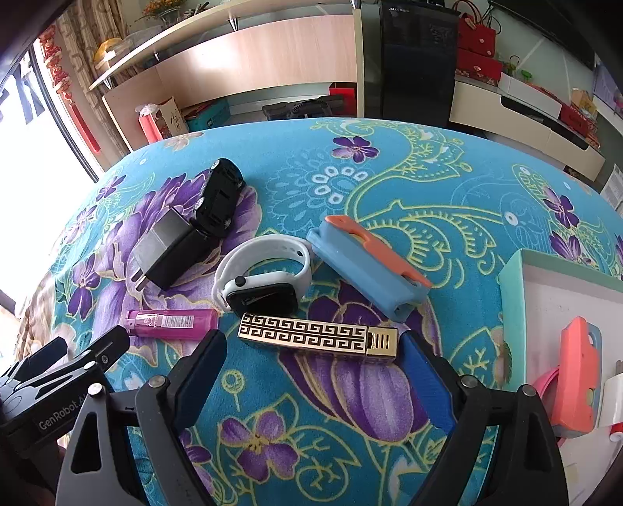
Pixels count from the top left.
**A vertical partition drawn in the image halfway between the pink lighter @ (169, 324) and the gold patterned lighter @ (358, 341) splits the picture in two. Which part holds the gold patterned lighter @ (358, 341): right or left?**
right

**Would sliding the gold patterned lighter @ (358, 341) rightward in the image start closing the horizontal gap to the pink lighter @ (169, 324)?**
no

